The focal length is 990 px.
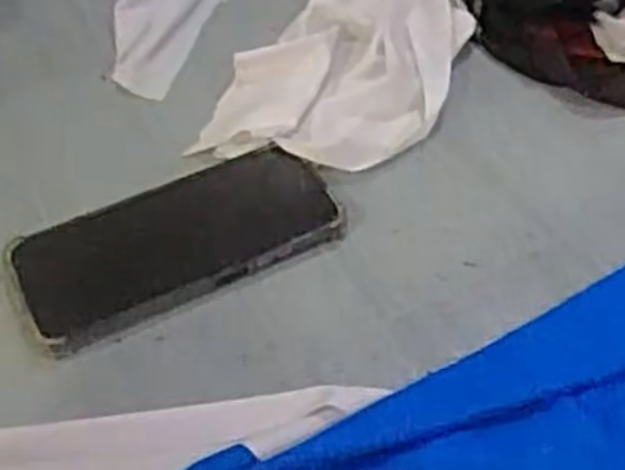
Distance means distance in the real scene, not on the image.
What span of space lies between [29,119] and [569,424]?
0.390 m

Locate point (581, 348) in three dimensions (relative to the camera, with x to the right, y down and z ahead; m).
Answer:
(0.133, 0.056, 0.488)

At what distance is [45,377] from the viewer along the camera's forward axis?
506 mm

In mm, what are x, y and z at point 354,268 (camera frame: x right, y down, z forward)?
(23, 18, 545)

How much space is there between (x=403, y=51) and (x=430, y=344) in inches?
8.89

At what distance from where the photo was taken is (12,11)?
0.754 meters

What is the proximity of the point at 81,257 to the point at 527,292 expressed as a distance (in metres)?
0.238

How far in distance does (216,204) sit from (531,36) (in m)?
0.254

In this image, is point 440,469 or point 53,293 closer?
point 440,469

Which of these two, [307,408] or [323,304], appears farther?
[323,304]

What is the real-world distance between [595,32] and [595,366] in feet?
0.885

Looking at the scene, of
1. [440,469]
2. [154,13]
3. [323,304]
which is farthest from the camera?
[154,13]

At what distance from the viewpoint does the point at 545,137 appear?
60.6 cm

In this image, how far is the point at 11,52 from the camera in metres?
0.709

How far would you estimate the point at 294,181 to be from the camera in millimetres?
583

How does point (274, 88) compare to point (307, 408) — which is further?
point (274, 88)

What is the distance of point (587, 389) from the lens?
47.2 cm

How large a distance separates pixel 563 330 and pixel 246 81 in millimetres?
275

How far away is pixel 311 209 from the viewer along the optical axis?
1.856 ft

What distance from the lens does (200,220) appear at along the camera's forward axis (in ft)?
1.859

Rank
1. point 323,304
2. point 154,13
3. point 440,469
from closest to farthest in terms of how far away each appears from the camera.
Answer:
point 440,469, point 323,304, point 154,13

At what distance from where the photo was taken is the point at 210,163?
0.604m

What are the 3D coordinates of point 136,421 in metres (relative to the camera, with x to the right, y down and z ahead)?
(-0.080, 0.085, 0.477)
